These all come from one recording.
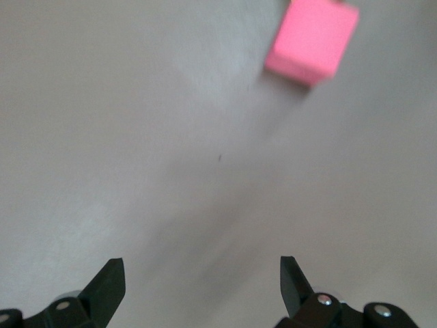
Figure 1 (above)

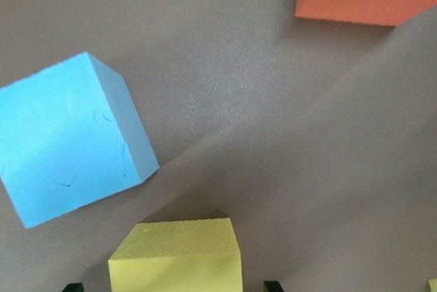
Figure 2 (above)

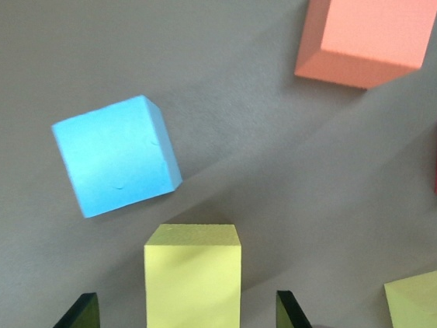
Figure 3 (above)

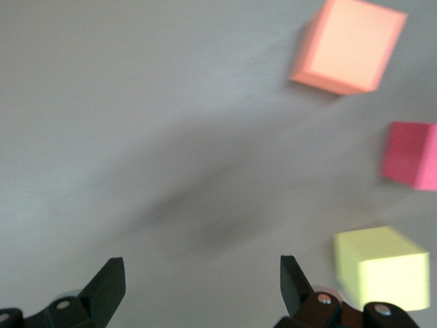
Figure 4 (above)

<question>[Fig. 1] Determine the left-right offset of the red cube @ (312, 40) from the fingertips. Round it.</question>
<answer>0.10 m right</answer>
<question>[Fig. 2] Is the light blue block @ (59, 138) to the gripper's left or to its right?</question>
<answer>Left</answer>
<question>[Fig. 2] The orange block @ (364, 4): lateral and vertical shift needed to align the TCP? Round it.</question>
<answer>0.09 m right, then 0.14 m up</answer>
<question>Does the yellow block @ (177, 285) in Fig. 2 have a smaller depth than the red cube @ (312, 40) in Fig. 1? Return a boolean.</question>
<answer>True</answer>
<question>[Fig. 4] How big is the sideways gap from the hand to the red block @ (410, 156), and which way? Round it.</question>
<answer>0.19 m right</answer>
